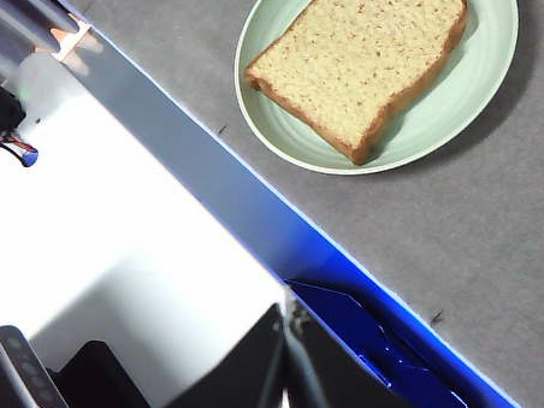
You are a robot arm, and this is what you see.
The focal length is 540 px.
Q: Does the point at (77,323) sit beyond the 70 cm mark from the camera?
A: No
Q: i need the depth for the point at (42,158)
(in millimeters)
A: 498
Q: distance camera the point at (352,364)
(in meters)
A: 0.097
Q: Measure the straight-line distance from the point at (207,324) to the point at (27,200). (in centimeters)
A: 21.8
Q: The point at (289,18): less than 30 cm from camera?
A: No
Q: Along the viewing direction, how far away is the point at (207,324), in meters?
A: 0.388
